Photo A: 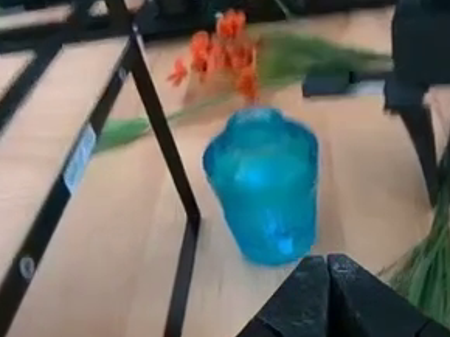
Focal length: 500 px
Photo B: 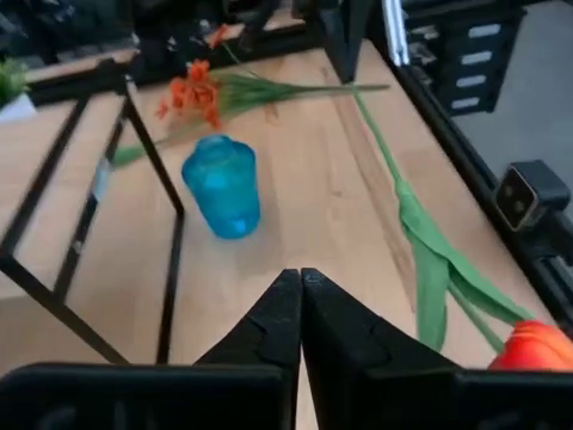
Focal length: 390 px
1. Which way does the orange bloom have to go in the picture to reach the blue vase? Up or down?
down
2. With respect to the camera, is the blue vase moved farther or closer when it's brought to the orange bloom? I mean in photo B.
farther
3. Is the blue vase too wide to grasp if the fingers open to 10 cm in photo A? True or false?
false
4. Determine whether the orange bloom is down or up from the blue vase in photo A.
up
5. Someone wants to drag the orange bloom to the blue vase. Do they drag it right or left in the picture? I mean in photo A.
right
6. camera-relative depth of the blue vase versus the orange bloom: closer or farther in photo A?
closer
